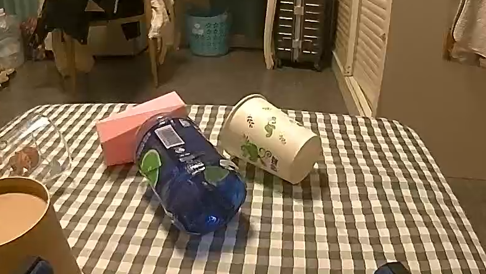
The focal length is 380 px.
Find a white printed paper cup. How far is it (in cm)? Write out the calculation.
Pixel: (257, 133)
Opposite edges: (229, 114), (309, 171)
Apparent size = √((309 − 229)² + (171 − 114)²) = 98 px
True size ≈ 9.5 cm
Depth = focal length × true size / apparent size = 380 × 9.5 / 98 = 36.8 cm
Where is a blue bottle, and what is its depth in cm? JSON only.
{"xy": [199, 186], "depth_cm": 28.1}
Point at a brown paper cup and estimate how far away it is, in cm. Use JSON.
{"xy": [17, 228], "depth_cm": 19.5}
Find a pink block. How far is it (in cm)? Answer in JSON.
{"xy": [117, 130], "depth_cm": 37.6}
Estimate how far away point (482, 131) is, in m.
1.117
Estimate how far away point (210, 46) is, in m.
2.466
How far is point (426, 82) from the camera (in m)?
1.080
